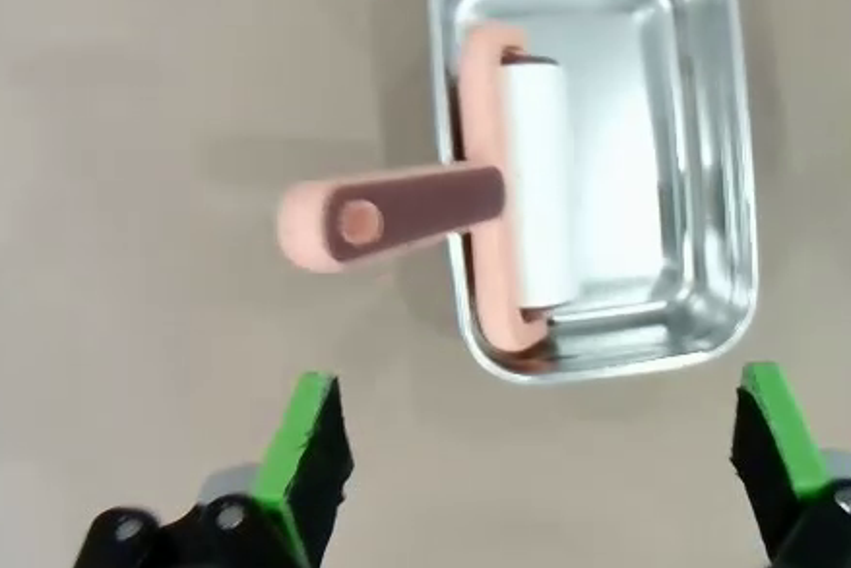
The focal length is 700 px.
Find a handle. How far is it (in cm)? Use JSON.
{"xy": [334, 223], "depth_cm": 17.2}
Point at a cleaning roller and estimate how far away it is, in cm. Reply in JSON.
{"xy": [503, 194], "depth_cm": 27.7}
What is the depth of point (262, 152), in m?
0.31
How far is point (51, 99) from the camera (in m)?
0.30
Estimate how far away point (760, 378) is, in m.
0.13
